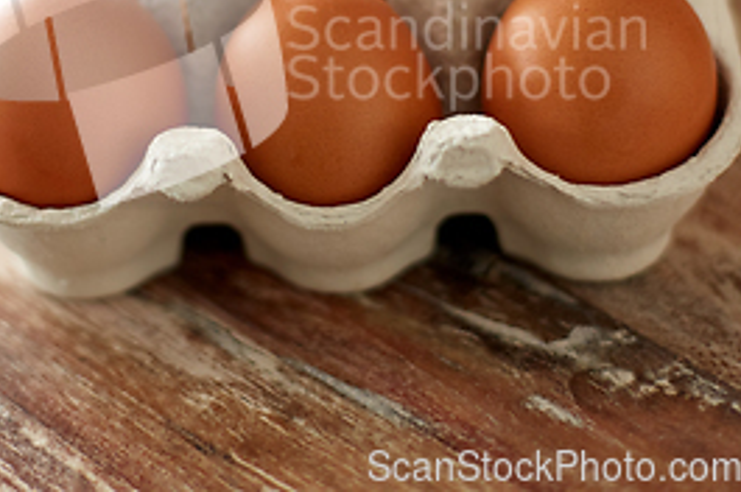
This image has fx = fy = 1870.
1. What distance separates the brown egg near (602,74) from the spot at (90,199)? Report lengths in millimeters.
Looks like 92 millimeters.
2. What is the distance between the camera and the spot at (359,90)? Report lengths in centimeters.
32.7 centimeters, roughly.
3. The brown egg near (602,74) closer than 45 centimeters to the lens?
Yes
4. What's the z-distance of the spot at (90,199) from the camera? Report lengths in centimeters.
Depth: 33.3 centimeters.
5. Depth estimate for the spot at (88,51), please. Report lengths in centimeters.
Roughly 32.9 centimeters from the viewpoint.
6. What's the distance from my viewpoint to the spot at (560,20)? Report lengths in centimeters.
Its depth is about 32.6 centimeters.
